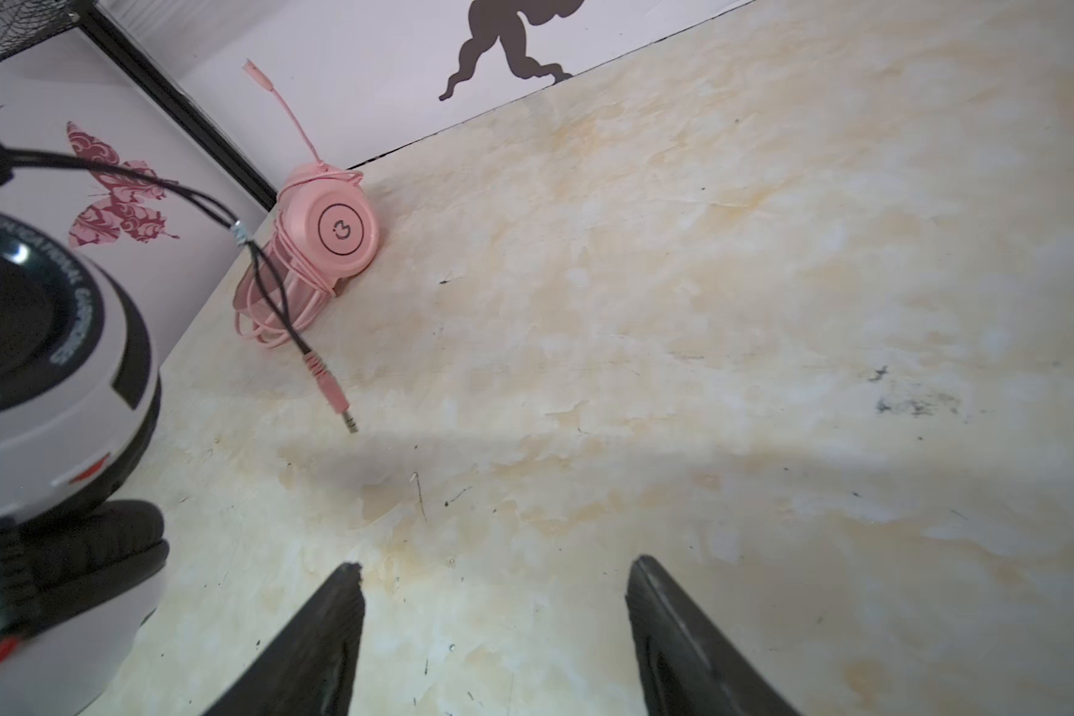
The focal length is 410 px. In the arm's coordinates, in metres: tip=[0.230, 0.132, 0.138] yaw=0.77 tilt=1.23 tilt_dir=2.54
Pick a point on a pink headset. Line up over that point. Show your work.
Pink headset: pixel (322, 247)
Going straight down, the gripper lands at: (628, 648)
Error right in the picture: about -0.234 m
Error up in the picture: about 0.337 m
Picture right, in the arm's axes = (cos(yaw), sin(yaw)) = (cos(0.77), sin(0.77)) = (0.718, 0.696)
Picture up, in the arm's axes = (-sin(yaw), cos(yaw)) = (-0.696, 0.718)
Move = error right * picture right + error up * picture up = -0.234 * (0.718, 0.696) + 0.337 * (-0.696, 0.718) = (-0.403, 0.079) m
Target = tip + move = (0.230, 0.132) + (-0.403, 0.079) = (-0.173, 0.211) m
Length of the move = sqrt((-0.403)^2 + 0.079^2) = 0.411 m
Lined up before the move (within 0.02 m)? 0.411 >= 0.02, so no
